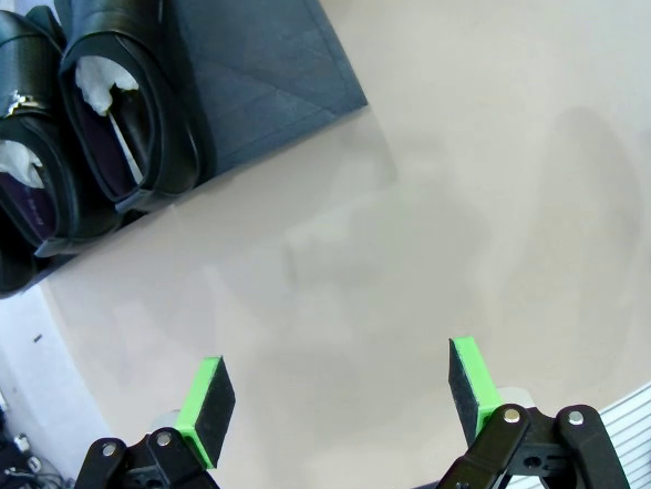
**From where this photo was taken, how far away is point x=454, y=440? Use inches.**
15.3

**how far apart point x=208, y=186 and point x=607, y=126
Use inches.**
16.1

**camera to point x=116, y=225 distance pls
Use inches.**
12.4

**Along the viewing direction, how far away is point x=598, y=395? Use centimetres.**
35.6

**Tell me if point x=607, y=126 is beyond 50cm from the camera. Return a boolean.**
False

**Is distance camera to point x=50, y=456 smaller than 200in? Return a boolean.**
True

